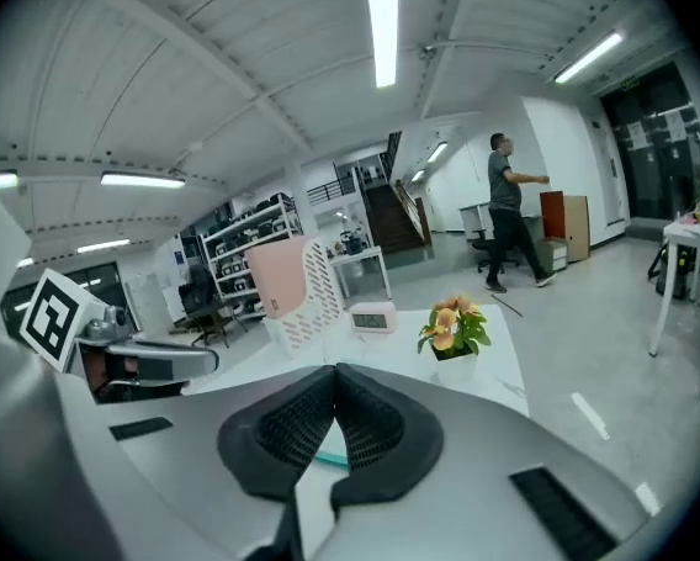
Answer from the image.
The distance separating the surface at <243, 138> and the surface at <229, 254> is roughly 203 centimetres.
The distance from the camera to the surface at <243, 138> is 202 centimetres.
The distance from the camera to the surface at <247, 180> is 307 centimetres.
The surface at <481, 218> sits 318 centimetres from the camera.
